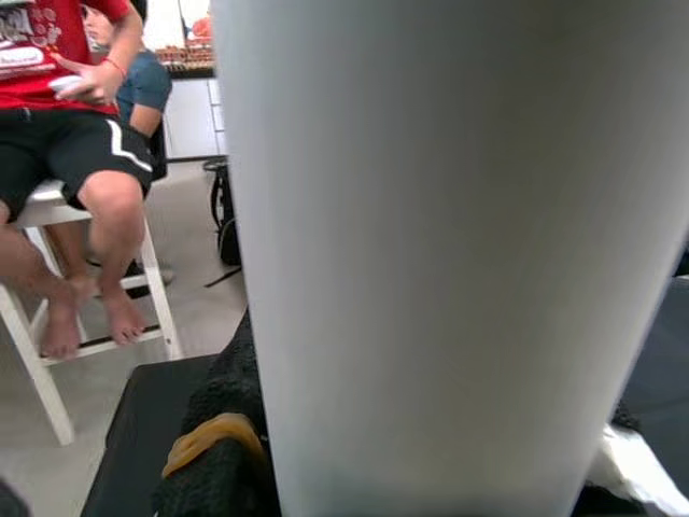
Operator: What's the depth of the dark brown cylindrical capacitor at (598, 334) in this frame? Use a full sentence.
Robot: I'd need a view that shows the dark brown cylindrical capacitor, and this one doesn't.
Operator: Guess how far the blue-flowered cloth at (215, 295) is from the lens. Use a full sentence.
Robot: I can't spot any blue-flowered cloth.
Operator: Let me know the depth of the leg at (453, 249). Use a full sentence.
Robot: From the viewpoint of this photo, the leg at (453, 249) is 0.056 m away.
